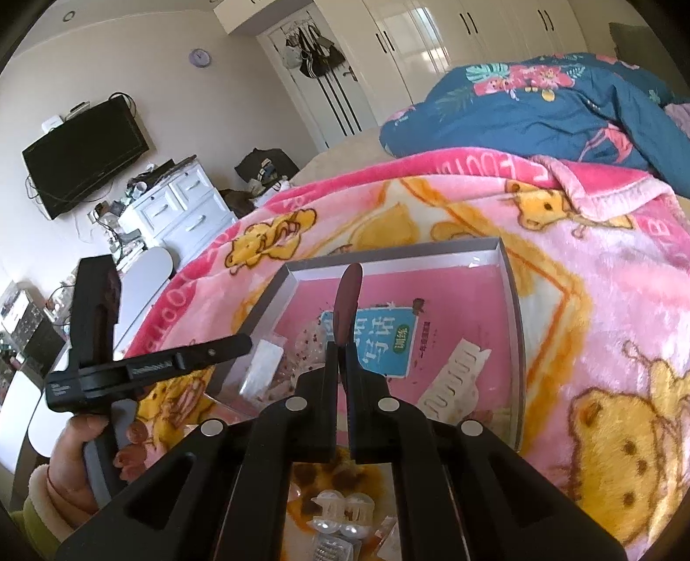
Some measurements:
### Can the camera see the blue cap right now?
No

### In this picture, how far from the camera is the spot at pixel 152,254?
103.7 centimetres

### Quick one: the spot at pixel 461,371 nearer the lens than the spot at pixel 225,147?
Yes

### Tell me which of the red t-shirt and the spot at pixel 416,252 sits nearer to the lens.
Not found

